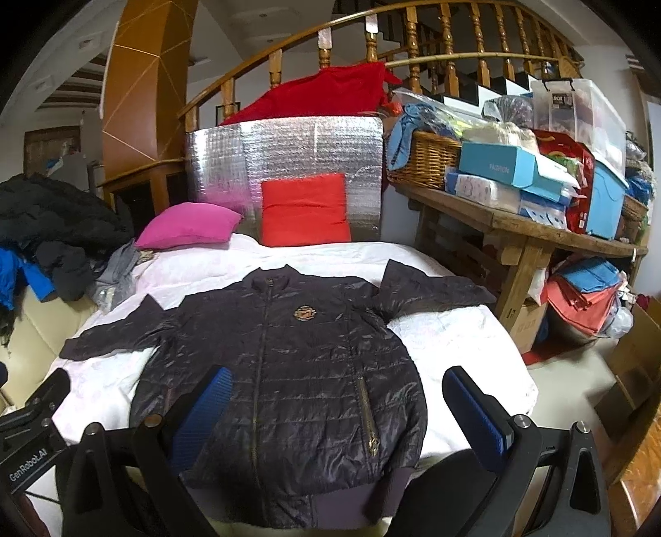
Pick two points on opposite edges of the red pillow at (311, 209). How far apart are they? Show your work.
Actual size ≈ 37.8 cm
Opposite edges: (262, 213), (345, 207)
Apparent size = √((345 - 262)² + (213 - 207)²) = 83 px
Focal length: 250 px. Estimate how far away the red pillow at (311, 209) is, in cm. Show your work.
Distance = focal length · actual size / apparent size = 250 · 37.8 / 83 = 113.9 cm
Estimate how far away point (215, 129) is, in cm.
95.0
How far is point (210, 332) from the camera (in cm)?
48.6
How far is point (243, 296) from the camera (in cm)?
61.1
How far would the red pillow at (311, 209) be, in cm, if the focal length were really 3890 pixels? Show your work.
Distance = focal length · actual size / apparent size = 3890 · 37.8 / 83 = 1771.6 cm
